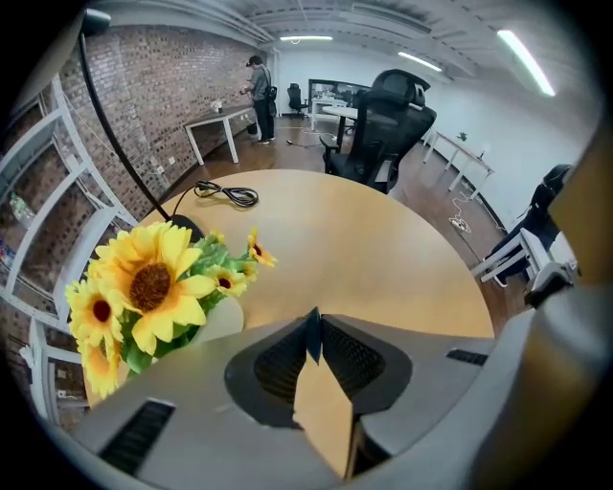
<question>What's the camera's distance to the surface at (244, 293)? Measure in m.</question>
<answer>0.211 meters.</answer>
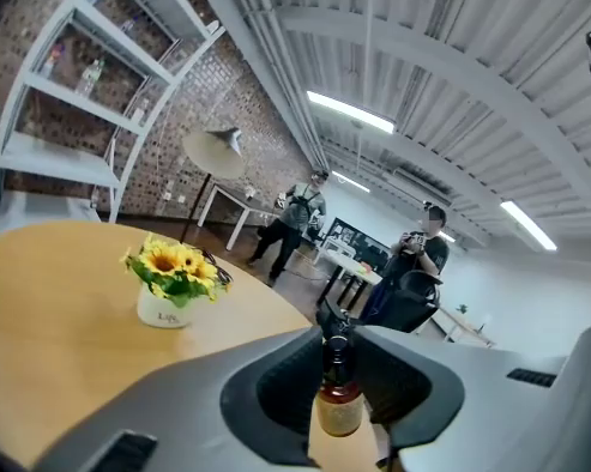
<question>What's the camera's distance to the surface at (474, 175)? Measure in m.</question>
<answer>1.983 meters.</answer>
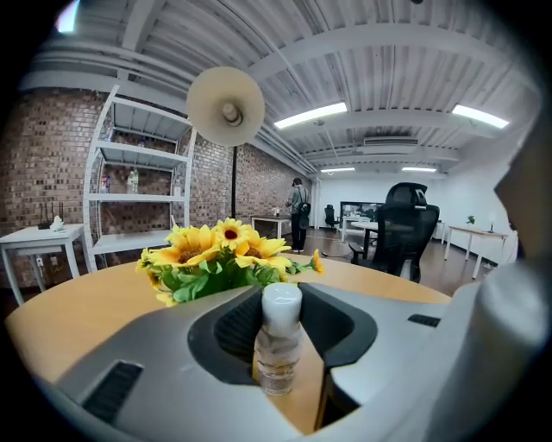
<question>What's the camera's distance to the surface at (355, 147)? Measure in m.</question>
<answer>3.085 meters.</answer>
